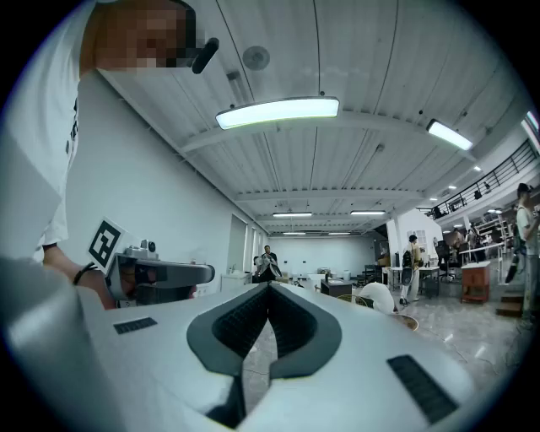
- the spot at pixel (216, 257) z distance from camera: 8.6ft
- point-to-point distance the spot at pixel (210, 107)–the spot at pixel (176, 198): 4.5ft
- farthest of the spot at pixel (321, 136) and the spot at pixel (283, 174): the spot at pixel (283, 174)
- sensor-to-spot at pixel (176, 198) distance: 5.6ft
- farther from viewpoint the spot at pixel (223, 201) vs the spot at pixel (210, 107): the spot at pixel (223, 201)
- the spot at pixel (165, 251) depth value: 4.8ft
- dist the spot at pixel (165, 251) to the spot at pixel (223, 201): 6.0ft
